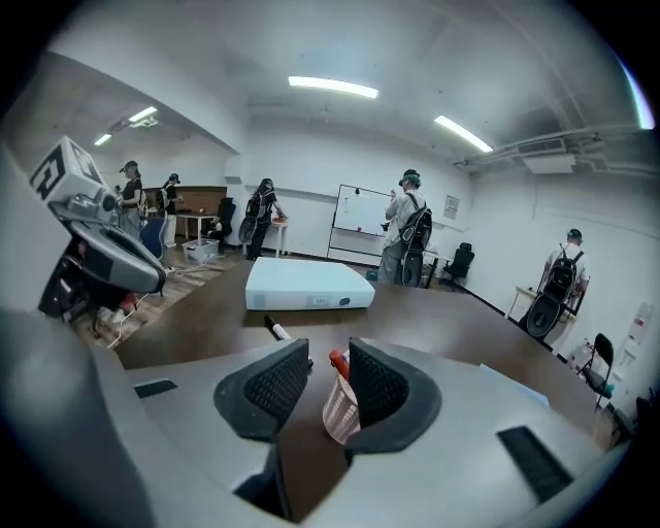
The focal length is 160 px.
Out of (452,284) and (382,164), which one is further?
(452,284)

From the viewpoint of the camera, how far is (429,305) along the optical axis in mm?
508

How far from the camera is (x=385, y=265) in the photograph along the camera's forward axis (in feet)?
5.76

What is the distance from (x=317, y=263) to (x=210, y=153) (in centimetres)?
385.1

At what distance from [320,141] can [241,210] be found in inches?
87.03

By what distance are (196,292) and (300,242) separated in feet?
9.82

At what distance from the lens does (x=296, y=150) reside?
2.76 m

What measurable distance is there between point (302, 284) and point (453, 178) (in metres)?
4.51

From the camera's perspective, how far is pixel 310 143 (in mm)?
2734

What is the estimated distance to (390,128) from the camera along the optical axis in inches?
97.50

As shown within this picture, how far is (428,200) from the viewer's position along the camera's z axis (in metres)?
3.06

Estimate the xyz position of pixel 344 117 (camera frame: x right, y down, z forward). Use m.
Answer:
(0.323, -2.853, 2.400)

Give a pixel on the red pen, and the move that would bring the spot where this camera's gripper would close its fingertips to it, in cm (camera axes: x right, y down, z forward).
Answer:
(337, 361), offset (1.6, 4.1, 2.5)

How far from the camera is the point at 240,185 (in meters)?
2.90

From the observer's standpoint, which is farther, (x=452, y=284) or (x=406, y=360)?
(x=452, y=284)

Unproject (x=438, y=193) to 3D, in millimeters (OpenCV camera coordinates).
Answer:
(2572, -1594, 3013)

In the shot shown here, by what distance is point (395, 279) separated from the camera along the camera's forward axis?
5.498ft

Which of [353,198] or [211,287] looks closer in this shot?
[211,287]
